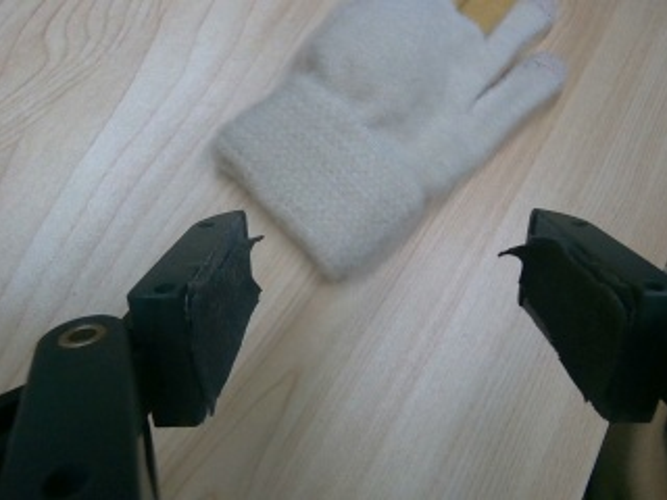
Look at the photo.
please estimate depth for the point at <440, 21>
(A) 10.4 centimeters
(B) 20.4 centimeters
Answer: (B) 20.4 centimeters
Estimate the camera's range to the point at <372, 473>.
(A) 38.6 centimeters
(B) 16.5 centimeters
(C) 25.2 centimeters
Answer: (B) 16.5 centimeters
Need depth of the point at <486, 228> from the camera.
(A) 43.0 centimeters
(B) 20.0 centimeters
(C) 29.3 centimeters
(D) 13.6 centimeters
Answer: (B) 20.0 centimeters
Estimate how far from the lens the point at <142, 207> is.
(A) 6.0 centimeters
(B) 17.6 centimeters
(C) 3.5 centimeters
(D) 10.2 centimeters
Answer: (B) 17.6 centimeters
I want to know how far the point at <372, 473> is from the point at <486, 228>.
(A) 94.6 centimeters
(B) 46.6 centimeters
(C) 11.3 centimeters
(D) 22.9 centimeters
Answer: (C) 11.3 centimeters
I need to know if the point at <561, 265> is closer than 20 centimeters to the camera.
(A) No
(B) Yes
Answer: (B) Yes
